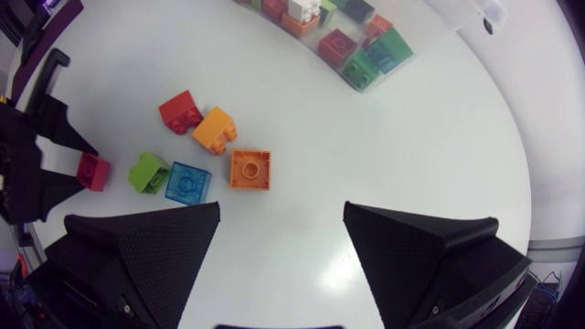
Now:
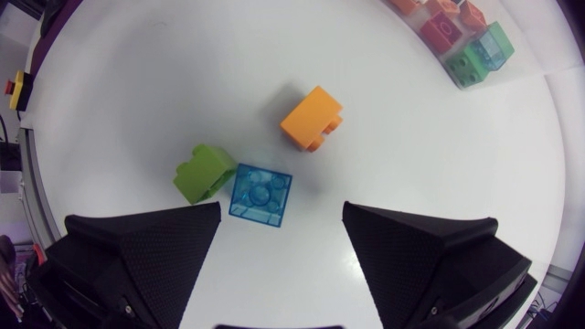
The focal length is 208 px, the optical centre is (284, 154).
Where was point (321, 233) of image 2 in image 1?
[235, 218]
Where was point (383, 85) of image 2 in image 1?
[279, 100]
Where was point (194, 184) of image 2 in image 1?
[140, 178]
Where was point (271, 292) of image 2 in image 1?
[205, 273]
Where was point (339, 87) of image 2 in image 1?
[243, 106]
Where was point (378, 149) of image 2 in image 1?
[275, 149]
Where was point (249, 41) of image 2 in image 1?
[180, 79]
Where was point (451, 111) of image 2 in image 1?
[349, 111]
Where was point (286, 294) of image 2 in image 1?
[217, 274]
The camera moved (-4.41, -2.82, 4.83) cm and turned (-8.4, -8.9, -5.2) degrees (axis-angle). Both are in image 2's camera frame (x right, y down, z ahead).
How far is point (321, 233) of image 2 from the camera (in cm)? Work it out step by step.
Same point in image 1: (235, 218)
Lens distortion: too large to triangulate
Depth ≈ 13.5 cm
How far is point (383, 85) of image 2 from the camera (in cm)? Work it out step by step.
Same point in image 1: (279, 100)
Lens distortion: too large to triangulate
Depth ≈ 14.0 cm
